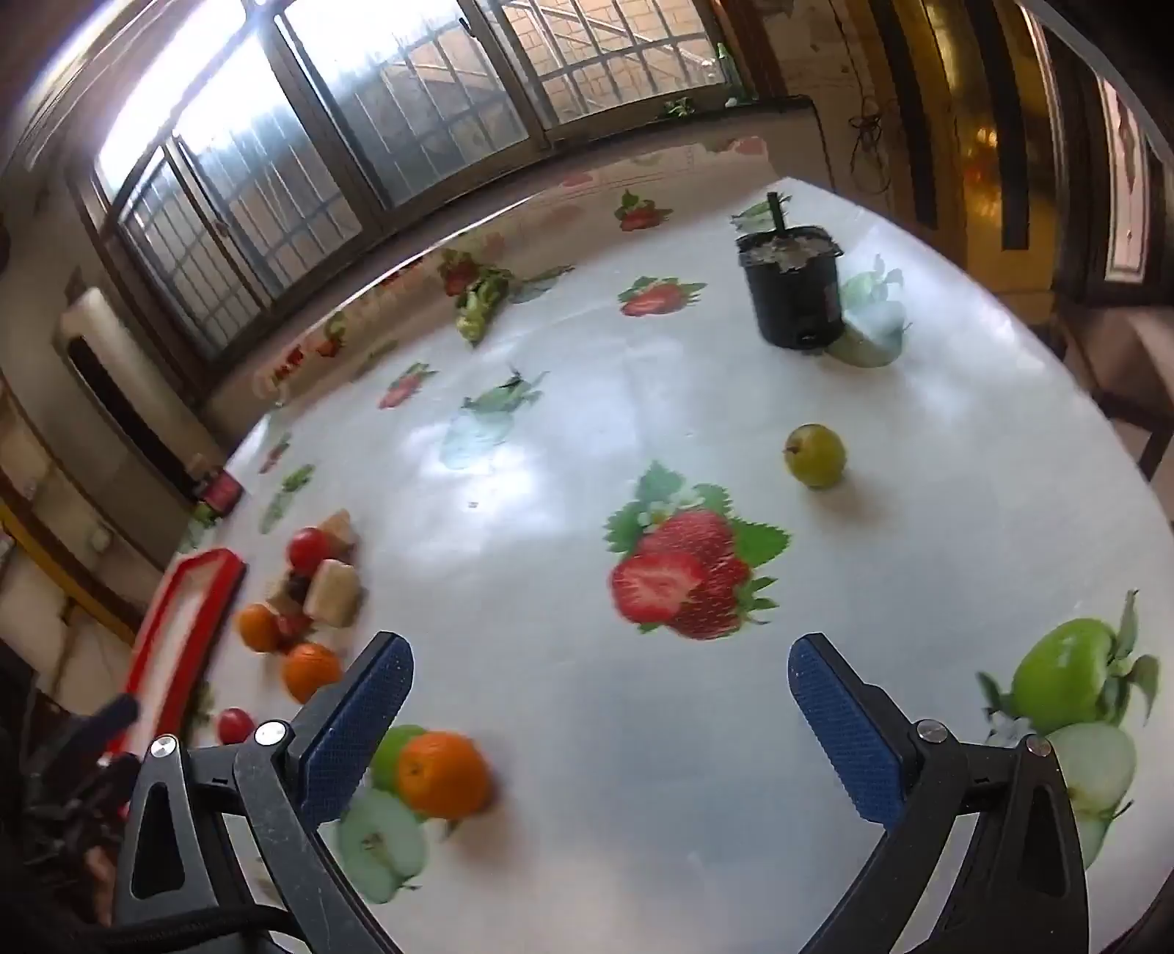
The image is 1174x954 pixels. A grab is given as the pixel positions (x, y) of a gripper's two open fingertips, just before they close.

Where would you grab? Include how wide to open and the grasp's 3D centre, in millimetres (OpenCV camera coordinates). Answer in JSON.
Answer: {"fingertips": [[444, 842], [464, 714]], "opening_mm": 57, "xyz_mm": [-58, 110, 151]}

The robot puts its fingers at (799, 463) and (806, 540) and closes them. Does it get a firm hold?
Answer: No

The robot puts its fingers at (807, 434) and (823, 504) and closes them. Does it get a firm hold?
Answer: Yes

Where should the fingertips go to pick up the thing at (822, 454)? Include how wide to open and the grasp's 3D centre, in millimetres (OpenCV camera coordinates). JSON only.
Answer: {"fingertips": [[790, 420], [844, 522]], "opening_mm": 63, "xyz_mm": [94, -17, 180]}

